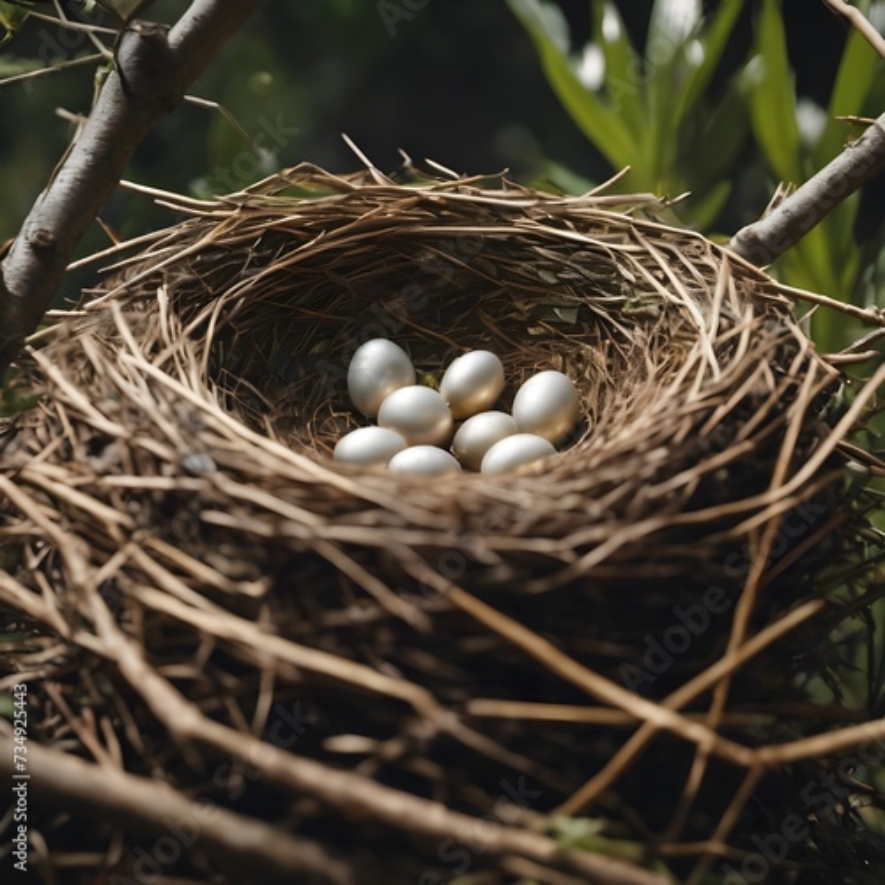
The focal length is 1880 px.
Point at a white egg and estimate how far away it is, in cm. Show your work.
Position in the image: (377, 374)
Endpoints: (356, 406), (397, 346)
Size in pixels = √((397 - 356)² + (406 - 346)²) = 73 px
Physical size ≈ 2.1 cm
Distance from the camera = focal length × physical size / size in pixels = 1880 × 2.1 / 73 = 54.1 cm
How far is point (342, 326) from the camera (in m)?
0.573
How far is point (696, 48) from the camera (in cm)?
67.3
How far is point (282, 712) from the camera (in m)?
0.407
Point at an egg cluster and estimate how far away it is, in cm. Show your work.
Position in the image: (443, 411)
Endpoints: (354, 406), (577, 420)
Size in pixels = √((577 - 354)² + (420 - 406)²) = 223 px
Physical size ≈ 6.5 cm
Distance from the camera = focal length × physical size / size in pixels = 1880 × 6.5 / 223 = 54.8 cm
